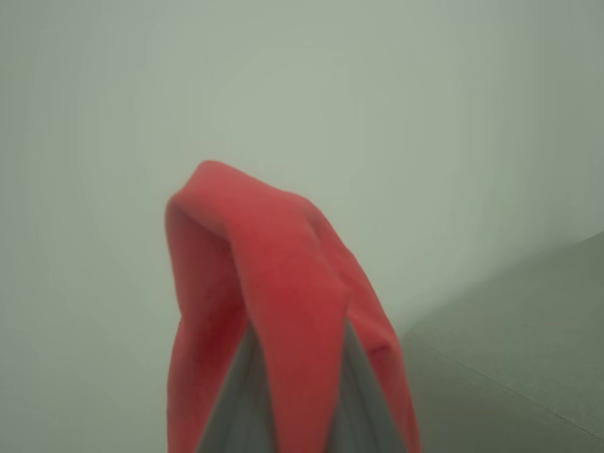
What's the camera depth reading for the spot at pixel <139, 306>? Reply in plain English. Measured from the camera, the spot at pixel <139, 306> is 527 mm away.
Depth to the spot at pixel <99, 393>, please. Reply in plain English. The distance between the lens and the spot at pixel <99, 393> is 514 mm.
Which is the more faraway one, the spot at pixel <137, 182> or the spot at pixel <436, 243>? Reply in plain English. From the camera's viewpoint, the farther of the spot at pixel <137, 182> and the spot at pixel <436, 243> is the spot at pixel <436, 243>.
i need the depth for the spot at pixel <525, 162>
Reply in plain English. Along the camera's viewing axis, the spot at pixel <525, 162> is 873 mm out.
